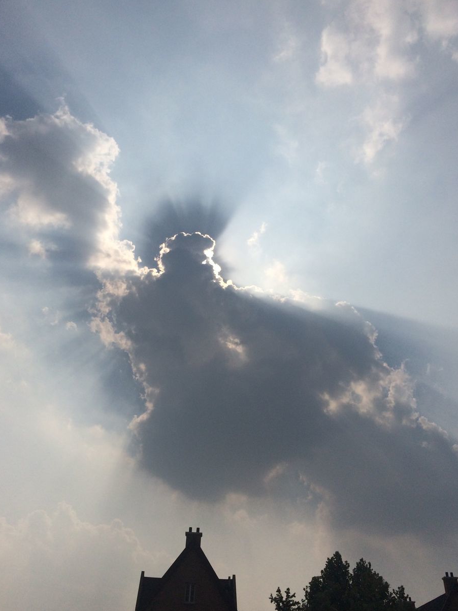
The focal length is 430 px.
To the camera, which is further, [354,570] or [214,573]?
[354,570]

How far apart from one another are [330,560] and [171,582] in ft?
76.5

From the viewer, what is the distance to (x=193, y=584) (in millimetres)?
41584

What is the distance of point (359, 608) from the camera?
3464cm

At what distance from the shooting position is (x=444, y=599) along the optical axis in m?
46.5

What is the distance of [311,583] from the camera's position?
172 ft

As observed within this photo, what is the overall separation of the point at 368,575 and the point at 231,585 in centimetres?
1381

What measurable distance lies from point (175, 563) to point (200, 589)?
3357mm

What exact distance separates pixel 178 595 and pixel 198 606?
2.10 m

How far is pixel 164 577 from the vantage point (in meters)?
41.5

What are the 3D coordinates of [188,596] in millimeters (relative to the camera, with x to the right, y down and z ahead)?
(-3860, 27976, 41009)

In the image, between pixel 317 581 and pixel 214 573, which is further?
pixel 317 581

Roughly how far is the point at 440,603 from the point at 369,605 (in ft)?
65.4

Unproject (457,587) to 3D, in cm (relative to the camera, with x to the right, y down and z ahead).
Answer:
(2444, 3062, 4648)

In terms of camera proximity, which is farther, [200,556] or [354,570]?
[354,570]

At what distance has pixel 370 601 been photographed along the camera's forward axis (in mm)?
35807

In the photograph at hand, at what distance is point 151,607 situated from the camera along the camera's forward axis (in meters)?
39.9

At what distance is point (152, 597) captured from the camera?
1596 inches

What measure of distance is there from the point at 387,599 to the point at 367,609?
4.49 meters

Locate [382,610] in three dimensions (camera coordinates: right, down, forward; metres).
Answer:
(11.63, 23.47, 32.91)

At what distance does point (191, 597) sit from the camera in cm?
4098
